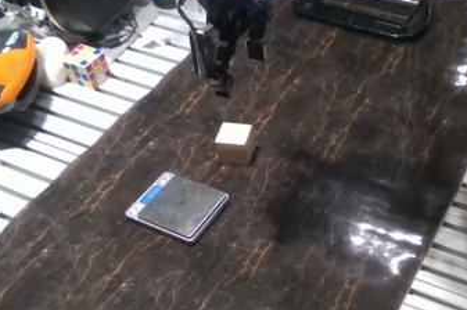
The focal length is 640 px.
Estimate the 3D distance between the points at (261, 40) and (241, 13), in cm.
7.1
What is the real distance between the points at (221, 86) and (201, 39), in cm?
8.0
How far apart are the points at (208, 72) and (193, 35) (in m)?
0.05
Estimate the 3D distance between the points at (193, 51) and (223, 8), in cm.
6.2
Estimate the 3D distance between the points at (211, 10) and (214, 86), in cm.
9.9
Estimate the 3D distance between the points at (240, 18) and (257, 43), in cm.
7.5
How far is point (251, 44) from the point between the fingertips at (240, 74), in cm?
4.6
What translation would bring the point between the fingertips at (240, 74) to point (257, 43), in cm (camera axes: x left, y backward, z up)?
-2.1, -0.7, 4.2
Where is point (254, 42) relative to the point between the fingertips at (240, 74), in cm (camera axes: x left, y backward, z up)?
-1.8, -0.7, 4.4
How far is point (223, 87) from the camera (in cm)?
80.4
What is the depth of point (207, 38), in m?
0.73
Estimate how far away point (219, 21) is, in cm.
74.4
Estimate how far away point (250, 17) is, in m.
0.78
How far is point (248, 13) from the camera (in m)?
0.78
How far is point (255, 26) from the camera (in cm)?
81.3
